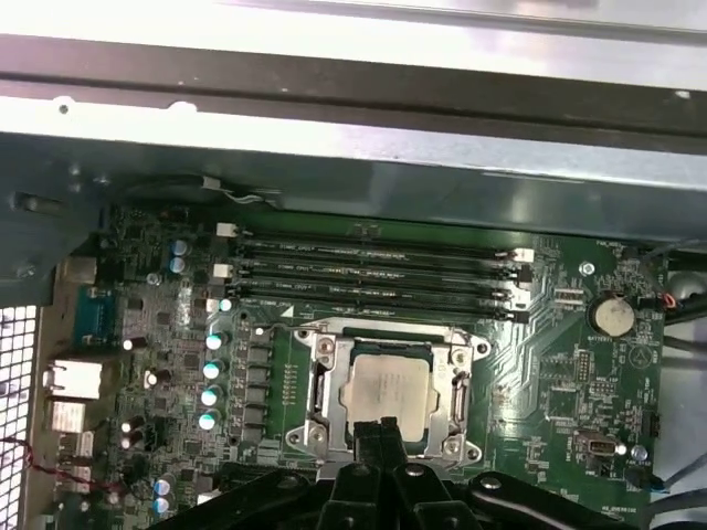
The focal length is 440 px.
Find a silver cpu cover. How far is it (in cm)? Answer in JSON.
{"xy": [421, 389], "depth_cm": 22.2}
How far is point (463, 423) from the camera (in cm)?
22.4
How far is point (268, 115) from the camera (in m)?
0.083
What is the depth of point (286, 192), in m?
0.194
